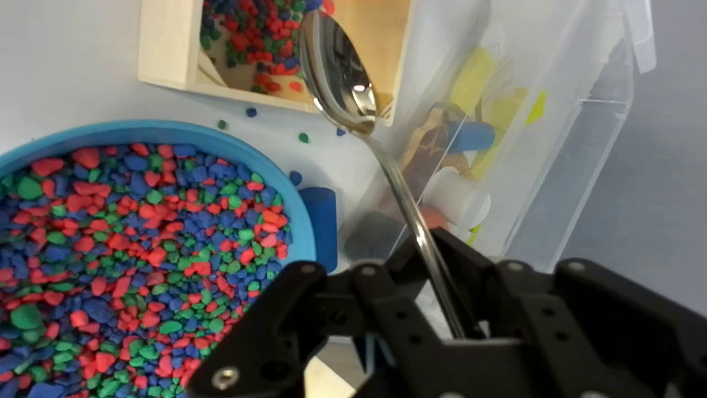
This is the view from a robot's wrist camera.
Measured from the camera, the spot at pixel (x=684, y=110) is 587 mm away.
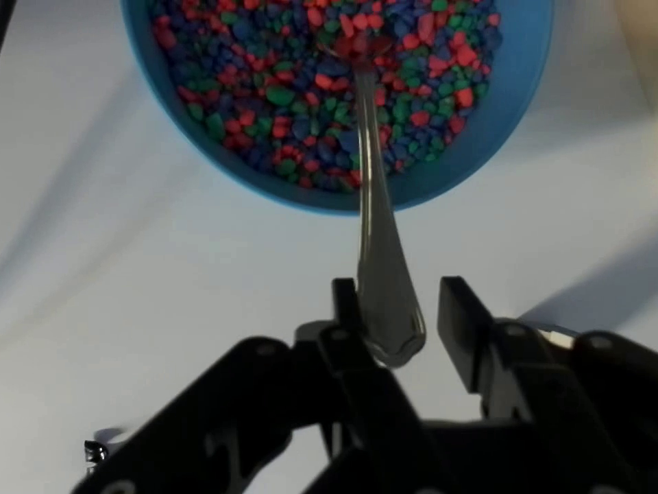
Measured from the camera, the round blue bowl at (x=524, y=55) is 224 mm away.
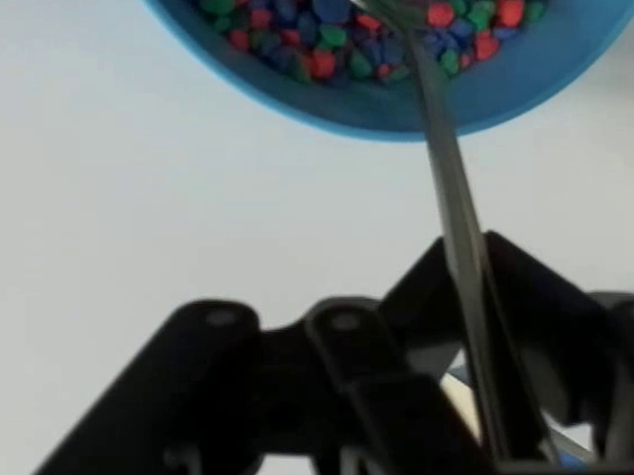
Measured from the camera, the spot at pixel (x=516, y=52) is 240 mm away.
